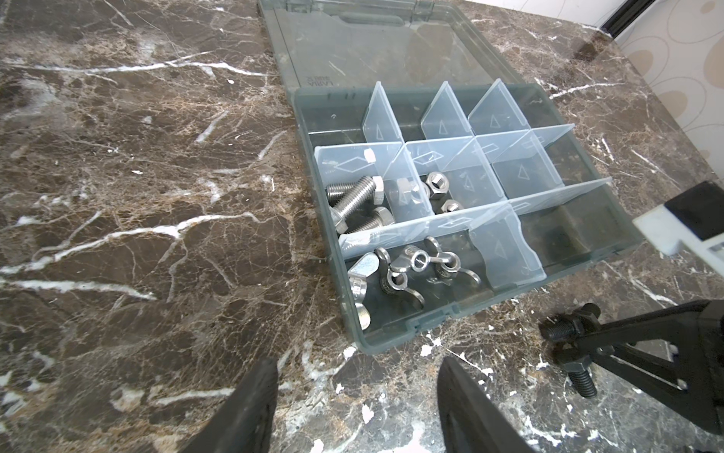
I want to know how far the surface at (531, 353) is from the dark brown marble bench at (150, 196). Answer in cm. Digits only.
34.4
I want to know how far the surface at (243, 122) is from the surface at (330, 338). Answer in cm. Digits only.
20.0
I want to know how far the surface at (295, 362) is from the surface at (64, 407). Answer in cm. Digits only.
12.9
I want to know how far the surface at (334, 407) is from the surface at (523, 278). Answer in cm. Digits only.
17.2
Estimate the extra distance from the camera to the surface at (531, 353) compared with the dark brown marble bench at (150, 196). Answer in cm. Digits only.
3.8
